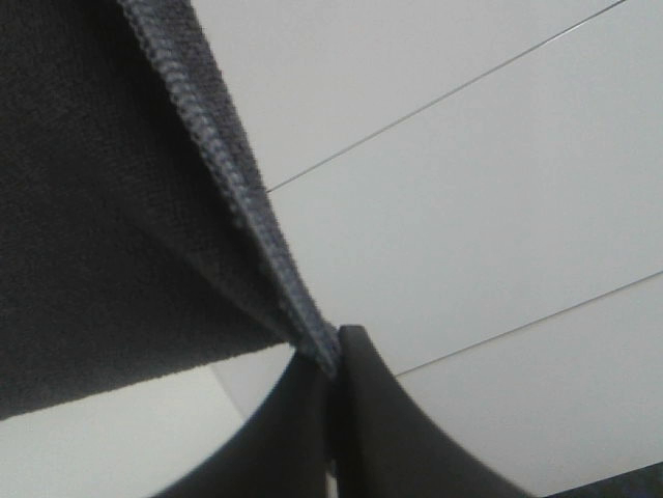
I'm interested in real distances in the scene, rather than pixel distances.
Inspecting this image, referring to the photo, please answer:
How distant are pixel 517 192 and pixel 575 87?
0.149 m

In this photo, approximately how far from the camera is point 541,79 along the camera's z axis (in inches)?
26.24

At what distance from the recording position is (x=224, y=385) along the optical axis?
95.9cm

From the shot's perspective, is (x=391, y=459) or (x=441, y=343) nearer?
(x=391, y=459)

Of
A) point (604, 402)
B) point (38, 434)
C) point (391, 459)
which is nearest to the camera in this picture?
point (391, 459)

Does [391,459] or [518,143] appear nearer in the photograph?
[391,459]

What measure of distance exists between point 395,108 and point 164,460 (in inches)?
23.93

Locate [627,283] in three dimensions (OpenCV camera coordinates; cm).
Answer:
(40.8, 7.2, 72.3)

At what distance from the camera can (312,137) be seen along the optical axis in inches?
29.18

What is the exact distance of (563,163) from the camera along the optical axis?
693 millimetres

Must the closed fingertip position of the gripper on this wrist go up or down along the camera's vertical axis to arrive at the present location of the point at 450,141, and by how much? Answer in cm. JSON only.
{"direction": "up", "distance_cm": 15.4}

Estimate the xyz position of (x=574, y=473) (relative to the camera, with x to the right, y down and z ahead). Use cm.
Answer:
(38.2, 38.1, 82.4)

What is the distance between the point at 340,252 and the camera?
78.6 centimetres

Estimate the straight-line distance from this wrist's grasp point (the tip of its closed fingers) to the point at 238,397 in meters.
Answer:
0.899

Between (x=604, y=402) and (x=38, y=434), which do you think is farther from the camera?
(x=604, y=402)

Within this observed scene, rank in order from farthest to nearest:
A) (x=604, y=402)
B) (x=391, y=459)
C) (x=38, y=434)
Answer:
1. (x=604, y=402)
2. (x=38, y=434)
3. (x=391, y=459)

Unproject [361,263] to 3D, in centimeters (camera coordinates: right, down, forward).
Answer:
(4.4, 4.8, 78.5)

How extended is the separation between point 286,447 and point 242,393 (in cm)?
93.4

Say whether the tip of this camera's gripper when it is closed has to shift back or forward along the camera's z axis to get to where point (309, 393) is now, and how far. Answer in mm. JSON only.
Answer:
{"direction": "back", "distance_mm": 33}

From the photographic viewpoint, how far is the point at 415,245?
0.762 metres

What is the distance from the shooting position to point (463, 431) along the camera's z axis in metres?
0.840

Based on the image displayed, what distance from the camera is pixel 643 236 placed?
2.312 ft

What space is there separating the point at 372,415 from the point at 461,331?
2.451 ft

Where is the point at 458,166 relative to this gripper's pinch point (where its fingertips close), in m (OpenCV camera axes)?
(0.175, -0.121, 0.597)

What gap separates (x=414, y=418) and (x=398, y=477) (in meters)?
0.018

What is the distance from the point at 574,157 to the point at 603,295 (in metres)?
0.202

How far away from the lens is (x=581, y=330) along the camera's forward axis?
757 millimetres
